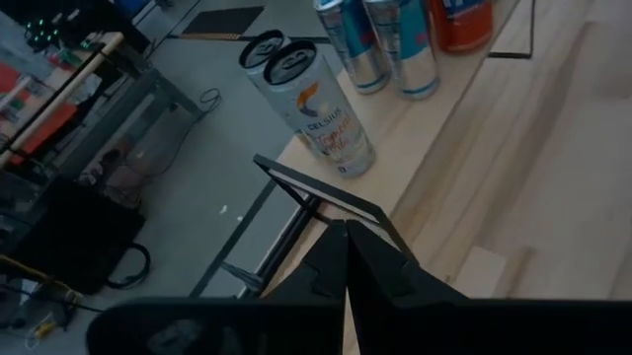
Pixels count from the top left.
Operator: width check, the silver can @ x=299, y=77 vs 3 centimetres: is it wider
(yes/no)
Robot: yes
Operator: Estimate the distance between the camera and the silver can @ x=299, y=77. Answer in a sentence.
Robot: It's about 26.7 centimetres away.
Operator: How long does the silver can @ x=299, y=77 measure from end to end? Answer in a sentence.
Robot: I'd say 15.7 centimetres.
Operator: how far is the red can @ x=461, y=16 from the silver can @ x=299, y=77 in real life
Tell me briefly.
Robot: Close to 21.9 centimetres.
